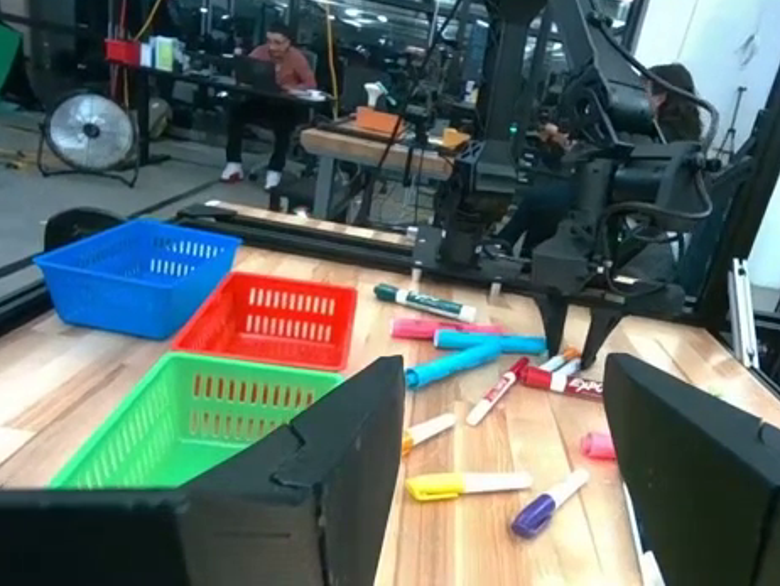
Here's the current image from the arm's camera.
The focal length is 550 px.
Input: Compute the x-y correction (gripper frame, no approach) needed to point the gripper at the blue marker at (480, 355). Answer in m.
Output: 0.008 m to the right and 0.185 m down
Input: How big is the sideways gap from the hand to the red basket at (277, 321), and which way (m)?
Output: 0.178 m to the left
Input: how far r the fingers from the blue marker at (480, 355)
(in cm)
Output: 41.8 cm
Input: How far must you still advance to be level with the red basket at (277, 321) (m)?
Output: 0.364 m
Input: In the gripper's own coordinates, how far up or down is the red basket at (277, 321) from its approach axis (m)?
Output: 0.145 m down
